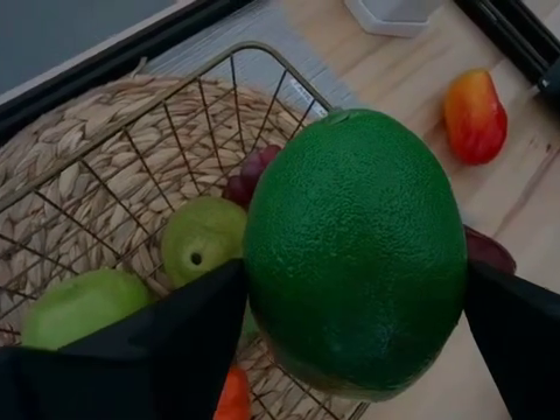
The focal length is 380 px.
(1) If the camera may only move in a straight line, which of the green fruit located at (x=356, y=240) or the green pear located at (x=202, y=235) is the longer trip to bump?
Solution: the green pear
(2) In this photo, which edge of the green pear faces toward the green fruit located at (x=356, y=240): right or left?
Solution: right
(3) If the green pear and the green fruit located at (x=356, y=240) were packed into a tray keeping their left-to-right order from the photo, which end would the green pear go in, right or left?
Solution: left
